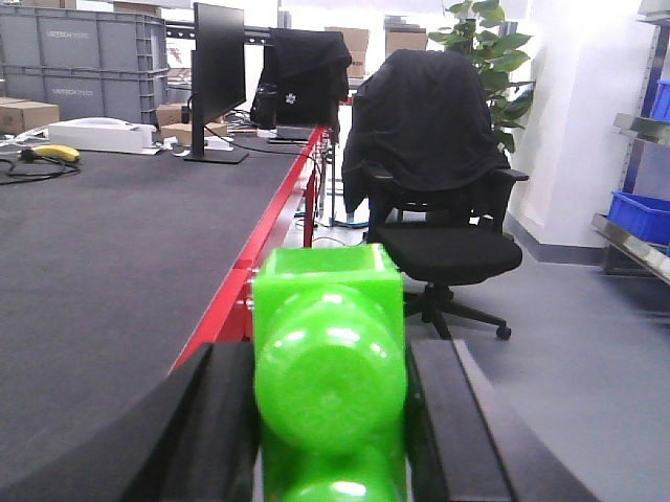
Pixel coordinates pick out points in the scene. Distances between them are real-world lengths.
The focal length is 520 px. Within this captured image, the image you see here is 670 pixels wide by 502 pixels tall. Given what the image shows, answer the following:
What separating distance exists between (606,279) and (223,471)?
301.5 centimetres

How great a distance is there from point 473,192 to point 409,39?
3.187 ft

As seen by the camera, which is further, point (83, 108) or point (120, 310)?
point (83, 108)

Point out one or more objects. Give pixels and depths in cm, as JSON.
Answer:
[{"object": "glossy green block", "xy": [330, 286], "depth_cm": 10.1}, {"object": "conveyor", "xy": [106, 241], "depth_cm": 95.7}]

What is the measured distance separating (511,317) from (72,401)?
6.856ft

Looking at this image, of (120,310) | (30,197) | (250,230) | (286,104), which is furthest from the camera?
(286,104)

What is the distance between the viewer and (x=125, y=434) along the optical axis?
0.080 metres

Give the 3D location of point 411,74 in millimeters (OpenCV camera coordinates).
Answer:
(365, -624, 2104)

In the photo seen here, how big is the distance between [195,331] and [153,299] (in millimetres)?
149

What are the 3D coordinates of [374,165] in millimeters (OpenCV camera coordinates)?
(209, -251, 2070)

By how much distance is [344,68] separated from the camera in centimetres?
234.8

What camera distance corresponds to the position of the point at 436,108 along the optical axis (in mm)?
2136

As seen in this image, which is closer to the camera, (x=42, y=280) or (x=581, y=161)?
(x=42, y=280)

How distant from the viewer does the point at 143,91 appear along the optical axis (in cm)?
209.1

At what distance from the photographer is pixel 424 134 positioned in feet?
7.014

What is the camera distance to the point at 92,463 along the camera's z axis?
7.2cm

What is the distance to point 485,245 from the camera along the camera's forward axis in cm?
195.6

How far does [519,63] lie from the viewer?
2.897 meters
